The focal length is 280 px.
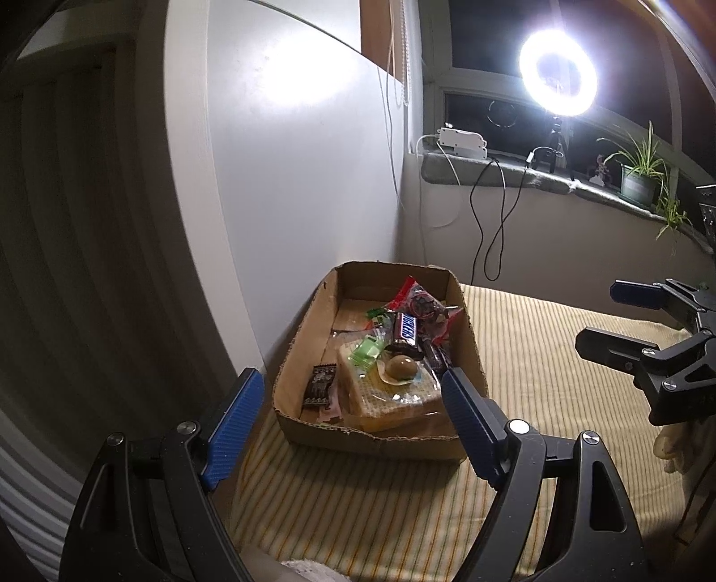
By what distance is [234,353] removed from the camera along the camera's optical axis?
204mm

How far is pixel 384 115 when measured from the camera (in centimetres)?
46.5

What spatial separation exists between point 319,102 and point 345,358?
28.5cm

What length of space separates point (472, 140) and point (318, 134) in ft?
1.87

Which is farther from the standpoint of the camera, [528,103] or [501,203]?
[528,103]

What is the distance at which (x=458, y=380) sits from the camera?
0.321ft

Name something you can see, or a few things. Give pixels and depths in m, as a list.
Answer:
- cardboard box (376, 358): 0.254 m
- white panel (291, 179): 0.250 m
- small dark sachet (320, 386): 0.264 m
- flat wafer pack (389, 398): 0.222 m
- brown egg-shaped sweet (400, 368): 0.236 m
- red bag (418, 300): 0.311 m

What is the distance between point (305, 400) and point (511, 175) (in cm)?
68.9

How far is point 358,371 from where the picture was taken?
0.24 metres

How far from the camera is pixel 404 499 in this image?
0.18 meters

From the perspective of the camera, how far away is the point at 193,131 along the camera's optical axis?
124mm

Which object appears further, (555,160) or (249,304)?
(555,160)

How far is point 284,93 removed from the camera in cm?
20.0

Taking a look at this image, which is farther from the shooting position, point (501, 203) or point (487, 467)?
point (501, 203)

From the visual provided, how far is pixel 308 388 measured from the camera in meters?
0.27

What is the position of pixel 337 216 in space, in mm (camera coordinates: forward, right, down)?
(368, -21, -108)

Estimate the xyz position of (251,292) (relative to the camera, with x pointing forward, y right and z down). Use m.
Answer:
(0.229, -0.088, -0.003)

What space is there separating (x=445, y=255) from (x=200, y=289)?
0.72 meters
